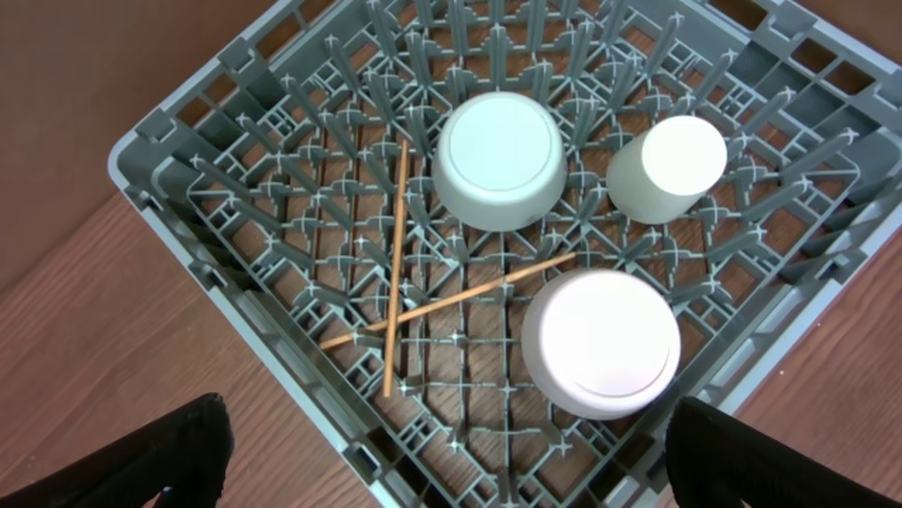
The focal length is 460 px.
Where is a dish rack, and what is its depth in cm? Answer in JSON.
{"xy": [251, 168], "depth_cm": 46.8}
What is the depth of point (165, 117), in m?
0.401
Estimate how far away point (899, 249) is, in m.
0.397
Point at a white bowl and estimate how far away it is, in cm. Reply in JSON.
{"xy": [499, 171], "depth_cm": 35.6}
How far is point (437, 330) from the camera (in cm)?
42.1
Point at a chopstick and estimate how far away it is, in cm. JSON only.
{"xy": [522, 274], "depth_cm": 38.1}
